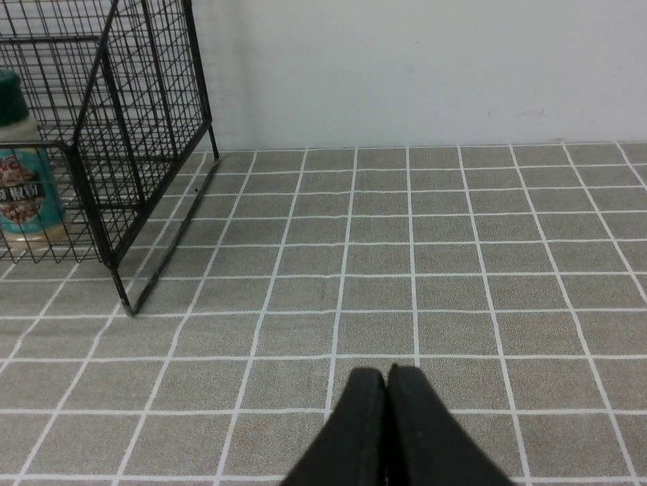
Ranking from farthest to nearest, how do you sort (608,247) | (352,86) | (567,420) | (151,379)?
(352,86)
(608,247)
(151,379)
(567,420)

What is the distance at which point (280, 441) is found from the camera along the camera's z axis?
0.302 meters

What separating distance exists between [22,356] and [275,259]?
0.165 metres

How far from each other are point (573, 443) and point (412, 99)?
352mm

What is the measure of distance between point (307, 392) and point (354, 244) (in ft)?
0.471

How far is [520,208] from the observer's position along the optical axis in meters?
0.460

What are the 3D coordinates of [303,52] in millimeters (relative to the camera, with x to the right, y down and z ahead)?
(-17, -164, 534)

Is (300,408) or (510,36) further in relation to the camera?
(510,36)

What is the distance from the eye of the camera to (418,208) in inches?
18.64

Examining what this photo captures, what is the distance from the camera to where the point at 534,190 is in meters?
0.482

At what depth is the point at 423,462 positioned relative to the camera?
3.11 inches

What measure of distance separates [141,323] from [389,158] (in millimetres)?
266

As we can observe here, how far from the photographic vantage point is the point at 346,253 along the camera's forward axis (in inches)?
17.03

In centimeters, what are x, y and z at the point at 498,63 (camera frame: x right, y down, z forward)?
(15.1, -15.5, 52.3)

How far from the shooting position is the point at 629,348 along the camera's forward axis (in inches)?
12.85

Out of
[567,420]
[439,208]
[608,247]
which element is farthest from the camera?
[439,208]

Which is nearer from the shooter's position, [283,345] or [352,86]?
[283,345]

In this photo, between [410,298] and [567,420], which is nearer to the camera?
[567,420]

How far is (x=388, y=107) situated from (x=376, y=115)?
0.53 inches

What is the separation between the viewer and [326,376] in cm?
33.4

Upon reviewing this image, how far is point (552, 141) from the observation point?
559 millimetres

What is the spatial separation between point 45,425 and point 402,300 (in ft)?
0.685

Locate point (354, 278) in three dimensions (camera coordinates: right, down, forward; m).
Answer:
(0.021, 0.024, 0.406)
